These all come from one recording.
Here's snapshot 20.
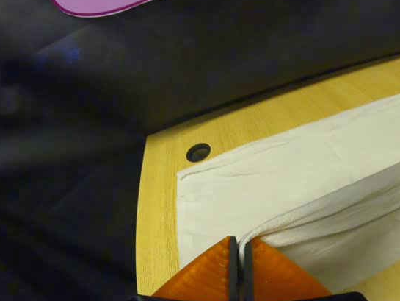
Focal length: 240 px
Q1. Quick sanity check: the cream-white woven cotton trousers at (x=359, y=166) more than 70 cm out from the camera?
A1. Nope.

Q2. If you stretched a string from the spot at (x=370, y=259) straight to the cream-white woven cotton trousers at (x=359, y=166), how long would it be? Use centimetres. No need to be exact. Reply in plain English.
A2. Roughly 17 cm.

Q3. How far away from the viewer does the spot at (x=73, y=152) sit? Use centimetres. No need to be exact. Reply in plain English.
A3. 52 cm from the camera.

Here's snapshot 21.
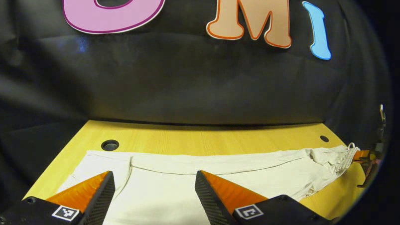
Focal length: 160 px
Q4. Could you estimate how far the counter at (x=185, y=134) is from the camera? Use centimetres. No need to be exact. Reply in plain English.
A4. I'd estimate 50 cm.

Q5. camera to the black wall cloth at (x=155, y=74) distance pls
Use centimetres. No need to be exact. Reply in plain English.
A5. Estimated at 38 cm.

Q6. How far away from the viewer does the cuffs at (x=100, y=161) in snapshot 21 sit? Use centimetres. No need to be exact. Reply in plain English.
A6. Its depth is about 33 cm.

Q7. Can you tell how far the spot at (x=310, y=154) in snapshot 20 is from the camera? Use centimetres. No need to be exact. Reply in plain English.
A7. Roughly 36 cm from the viewpoint.

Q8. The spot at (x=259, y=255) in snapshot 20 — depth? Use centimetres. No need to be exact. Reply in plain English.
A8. Depth: 12 cm.

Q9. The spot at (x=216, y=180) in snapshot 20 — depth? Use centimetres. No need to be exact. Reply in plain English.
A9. 41 cm from the camera.

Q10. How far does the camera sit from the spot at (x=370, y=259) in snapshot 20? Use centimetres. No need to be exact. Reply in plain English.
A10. I'd estimate 19 cm.

